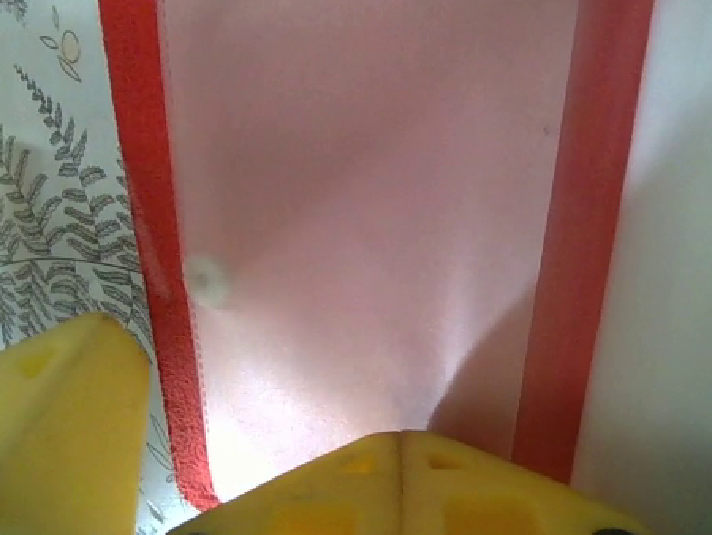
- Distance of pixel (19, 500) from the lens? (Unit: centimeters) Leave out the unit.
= 8
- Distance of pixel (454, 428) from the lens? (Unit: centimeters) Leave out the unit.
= 10
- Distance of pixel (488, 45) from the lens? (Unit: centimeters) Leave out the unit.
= 7
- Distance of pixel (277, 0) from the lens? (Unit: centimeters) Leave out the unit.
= 9
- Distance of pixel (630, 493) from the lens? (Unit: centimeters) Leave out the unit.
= 8
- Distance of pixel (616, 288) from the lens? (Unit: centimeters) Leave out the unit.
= 8
